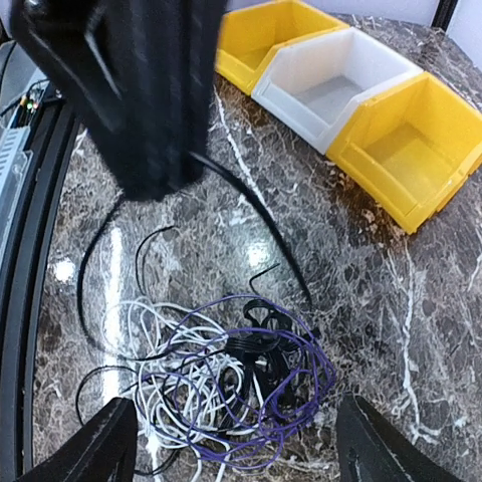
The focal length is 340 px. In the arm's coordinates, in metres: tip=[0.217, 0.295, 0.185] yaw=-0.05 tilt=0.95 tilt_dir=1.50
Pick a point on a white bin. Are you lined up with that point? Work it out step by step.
White bin: pixel (317, 79)
Going straight down, the gripper lands at: (231, 417)
Offset right in the image ≈ 0.114 m
Offset up in the image ≈ 0.398 m
Image right, in the arm's axes = (cos(yaw), sin(yaw)) = (cos(-0.05), sin(-0.05)) = (0.999, -0.050)
Image up, in the arm's axes = (-sin(yaw), cos(yaw)) = (0.050, 0.999)
Move = offset right × image right + offset up × image up = 0.114 × (0.999, -0.050) + 0.398 × (0.050, 0.999) = (0.134, 0.392) m
New position = tip + move = (0.217, 0.295) + (0.134, 0.392) = (0.351, 0.687) m
Distance to move = √(0.134² + 0.392²) = 0.414 m
Lined up (within 0.02 m)? 0.414 ≥ 0.02, so no
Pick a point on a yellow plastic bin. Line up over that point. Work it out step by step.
Yellow plastic bin: pixel (411, 146)
Going straight down, the gripper lands at: (231, 417)
Offset right in the image ≈ 0.223 m
Offset up in the image ≈ 0.290 m
Image right, in the arm's axes = (cos(yaw), sin(yaw)) = (cos(-0.05), sin(-0.05)) = (0.999, -0.050)
Image up, in the arm's axes = (-sin(yaw), cos(yaw)) = (0.050, 0.999)
Move = offset right × image right + offset up × image up = 0.223 × (0.999, -0.050) + 0.290 × (0.050, 0.999) = (0.237, 0.279) m
New position = tip + move = (0.217, 0.295) + (0.237, 0.279) = (0.454, 0.574) m
Distance to move = √(0.237² + 0.279²) = 0.366 m
Lined up before moving (within 0.02 m)? 0.366 ≥ 0.02, so no
